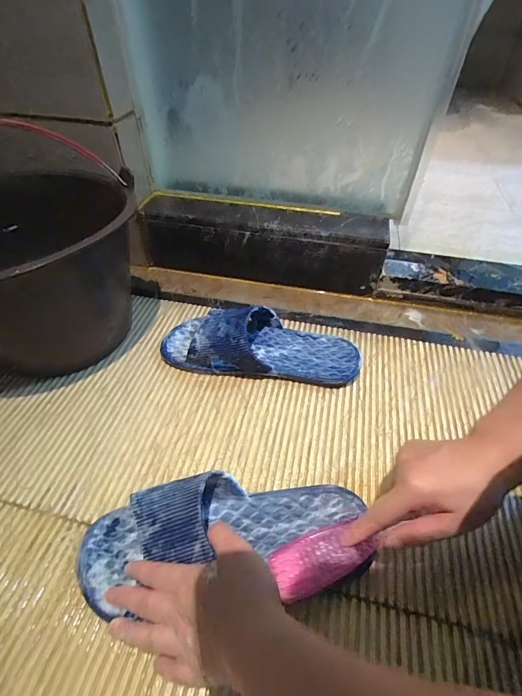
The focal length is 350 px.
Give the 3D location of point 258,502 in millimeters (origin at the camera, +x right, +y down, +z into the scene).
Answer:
(-2, 158, 357)

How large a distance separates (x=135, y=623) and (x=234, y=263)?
0.517 metres

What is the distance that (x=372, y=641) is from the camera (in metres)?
0.295

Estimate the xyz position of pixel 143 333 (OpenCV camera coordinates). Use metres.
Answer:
(-0.185, -0.023, 0.550)

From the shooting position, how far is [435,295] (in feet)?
1.986

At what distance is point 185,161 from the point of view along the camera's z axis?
2.197 ft

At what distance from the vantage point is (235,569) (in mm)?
246

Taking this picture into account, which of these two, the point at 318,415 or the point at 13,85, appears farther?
the point at 13,85

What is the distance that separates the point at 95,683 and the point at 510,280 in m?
0.740

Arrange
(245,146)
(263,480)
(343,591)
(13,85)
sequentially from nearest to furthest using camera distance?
1. (343,591)
2. (263,480)
3. (13,85)
4. (245,146)

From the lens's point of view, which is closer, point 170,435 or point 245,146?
point 170,435

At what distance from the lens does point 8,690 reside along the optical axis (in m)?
0.273

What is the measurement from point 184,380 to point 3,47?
0.501 m

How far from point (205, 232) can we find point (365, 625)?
0.561 metres

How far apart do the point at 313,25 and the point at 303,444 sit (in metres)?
0.528

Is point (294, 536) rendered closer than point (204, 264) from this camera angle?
Yes

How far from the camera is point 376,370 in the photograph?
498mm

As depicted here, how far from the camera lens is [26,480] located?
1.278 ft

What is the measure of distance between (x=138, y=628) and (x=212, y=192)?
627mm

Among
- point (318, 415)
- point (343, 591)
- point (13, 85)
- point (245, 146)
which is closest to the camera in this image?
point (343, 591)

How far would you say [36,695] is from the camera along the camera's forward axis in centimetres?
27.2

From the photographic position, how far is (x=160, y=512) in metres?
0.319

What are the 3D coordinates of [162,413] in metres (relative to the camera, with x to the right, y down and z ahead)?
(-0.127, 0.084, 0.450)
